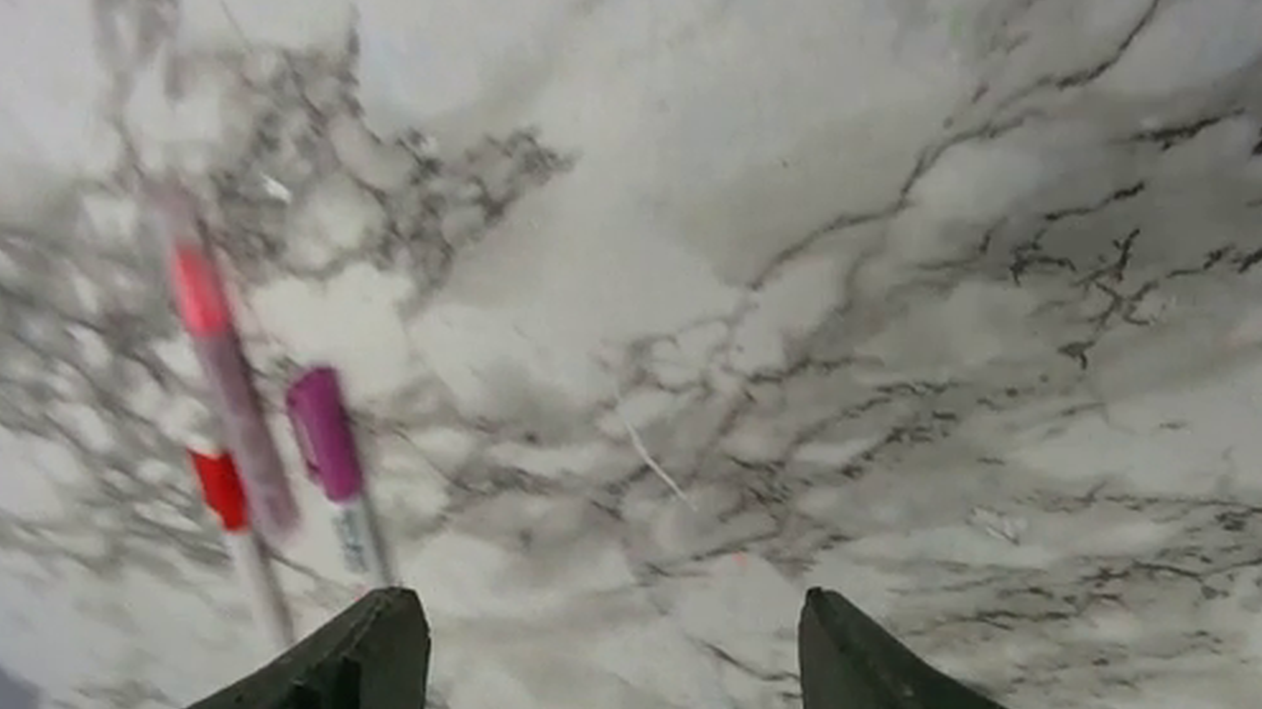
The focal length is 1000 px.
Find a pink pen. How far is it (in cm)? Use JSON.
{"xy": [200, 297], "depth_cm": 28.1}
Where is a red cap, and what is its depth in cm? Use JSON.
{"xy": [217, 475], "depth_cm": 32.5}
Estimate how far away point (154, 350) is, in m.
0.321
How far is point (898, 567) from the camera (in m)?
0.225
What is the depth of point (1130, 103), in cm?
15.3
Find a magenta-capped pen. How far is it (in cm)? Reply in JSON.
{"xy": [314, 399], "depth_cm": 27.9}
